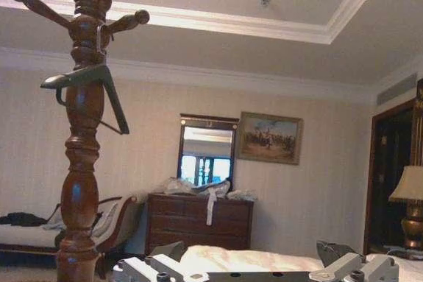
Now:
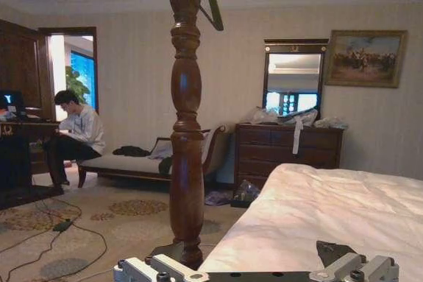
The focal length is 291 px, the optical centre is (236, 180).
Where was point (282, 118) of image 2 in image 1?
[196, 189]
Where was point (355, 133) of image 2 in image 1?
[265, 204]
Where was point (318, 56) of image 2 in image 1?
[230, 132]
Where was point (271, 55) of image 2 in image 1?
[186, 128]
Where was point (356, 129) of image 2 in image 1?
[265, 200]
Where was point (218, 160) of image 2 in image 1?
[128, 230]
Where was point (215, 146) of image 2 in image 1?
[125, 217]
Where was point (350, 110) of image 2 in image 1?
[259, 183]
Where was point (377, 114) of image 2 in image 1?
[283, 187]
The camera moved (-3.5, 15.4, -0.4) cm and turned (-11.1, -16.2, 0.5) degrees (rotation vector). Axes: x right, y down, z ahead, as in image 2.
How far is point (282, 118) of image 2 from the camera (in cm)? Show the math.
In image 1: (196, 189)
Lens distortion: small
With the camera's turn undone = (196, 189) rotated by (11.1, 16.2, -0.5) degrees = (279, 132)
Disparity in y = 132 - 118 = 14 px
Pixels from centre = 132 - 180 = -48 px
Depth = (focal length * move down - pixels from centre * move ahead) / disparity = (291 * 15.4 - (-48) * (-0.4)) / 14 = (4481.4 - 19.2) / 14 = 4462.2 / 14 = 318.7 cm
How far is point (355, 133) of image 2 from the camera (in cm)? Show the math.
In image 1: (265, 204)
Lens distortion: small
With the camera's turn undone = (265, 204) rotated by (11.1, 16.2, -0.5) degrees = (353, 146)
Disparity in y = 146 - 133 = 13 px
Pixels from centre = 146 - 180 = -34 px
Depth = (focal length * move down - pixels from centre * move ahead) / disparity = (291 * 15.4 - (-34) * (-0.4)) / 13 = (4481.4 - 13.6) / 13 = 4467.8 / 13 = 343.7 cm
